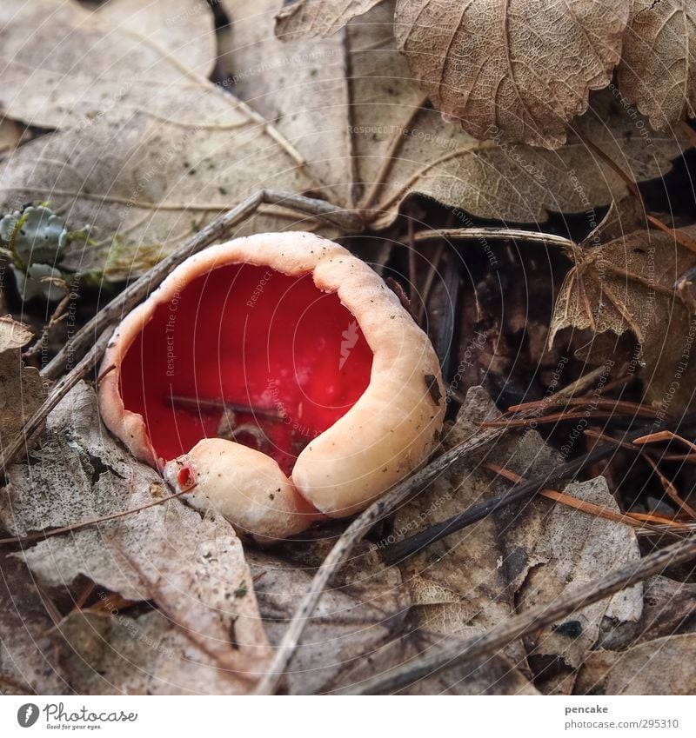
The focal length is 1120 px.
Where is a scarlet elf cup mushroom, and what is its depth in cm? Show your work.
Location: (274, 383)
Edge pixels: (104, 357), (444, 407)
Apparent span = √((444 - 104)² + (407 - 357)²) = 344 px
Actual span ≈ 3.8 cm
Distance = focal length · actual span / apparent span = 1120 · 3.8 / 344 = 12.4 cm
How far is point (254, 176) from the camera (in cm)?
13.8
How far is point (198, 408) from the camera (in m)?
0.130
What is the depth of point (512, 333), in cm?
12.7
